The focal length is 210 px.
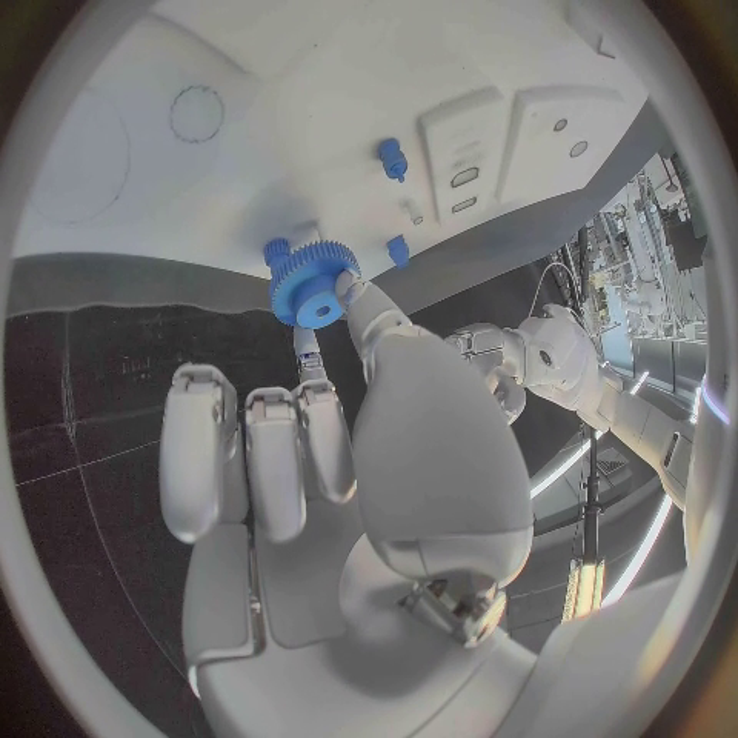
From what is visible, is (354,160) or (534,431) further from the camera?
(534,431)

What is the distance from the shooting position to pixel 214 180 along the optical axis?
0.073 meters

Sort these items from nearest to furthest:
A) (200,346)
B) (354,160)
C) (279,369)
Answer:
(354,160), (200,346), (279,369)

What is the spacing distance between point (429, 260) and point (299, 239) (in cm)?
20.9

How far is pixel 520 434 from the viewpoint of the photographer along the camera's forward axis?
983mm

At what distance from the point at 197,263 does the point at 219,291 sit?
1.99 inches

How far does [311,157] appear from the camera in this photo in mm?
89

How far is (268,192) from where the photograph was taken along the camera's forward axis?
0.099m

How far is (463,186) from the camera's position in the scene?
132 millimetres

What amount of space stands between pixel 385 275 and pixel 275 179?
0.713 ft

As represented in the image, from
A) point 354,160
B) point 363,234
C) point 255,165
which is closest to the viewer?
point 255,165

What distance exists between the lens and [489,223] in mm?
213

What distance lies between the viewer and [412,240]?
0.706ft

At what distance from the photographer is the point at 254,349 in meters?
0.639

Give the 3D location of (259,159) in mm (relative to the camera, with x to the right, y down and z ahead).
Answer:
(-52, -84, 76)

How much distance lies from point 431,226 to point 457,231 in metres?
0.048

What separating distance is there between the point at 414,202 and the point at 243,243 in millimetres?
139

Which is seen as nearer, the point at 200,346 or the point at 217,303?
the point at 217,303

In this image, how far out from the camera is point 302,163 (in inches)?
3.56

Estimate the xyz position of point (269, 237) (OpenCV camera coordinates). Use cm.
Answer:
(-6.9, -7.9, 13.5)

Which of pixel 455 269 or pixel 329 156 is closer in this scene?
pixel 329 156

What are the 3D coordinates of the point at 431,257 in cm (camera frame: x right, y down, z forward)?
(10.1, -13.0, 27.9)
